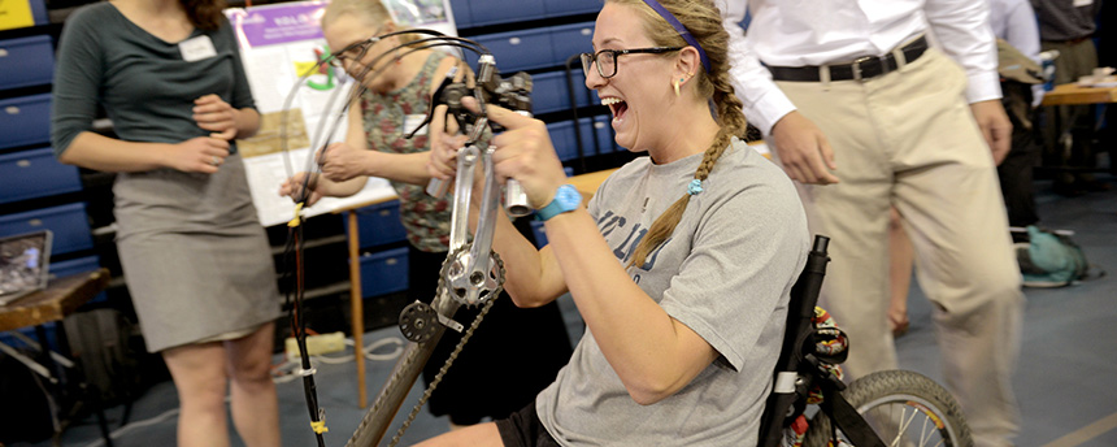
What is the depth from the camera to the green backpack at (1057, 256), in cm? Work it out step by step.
Opposite edges: (1017, 259), (1087, 259)
Physical size across the view ~ 32.0 cm
Apparent size = 1087 - 1017 = 70 px
Focal length ~ 780 px
Depth = focal length * physical size / apparent size = 780 * 32.0 / 70 = 356.6 cm
